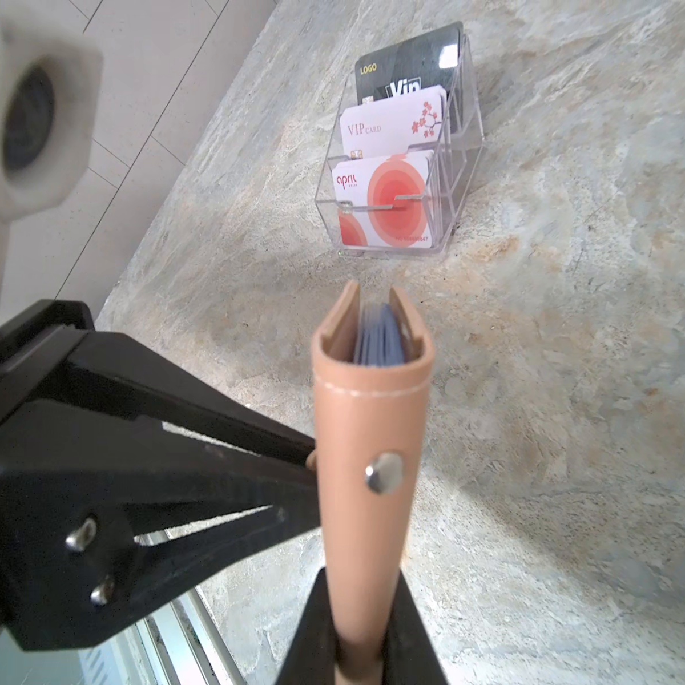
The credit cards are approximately 39mm in width.
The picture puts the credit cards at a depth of 277mm.
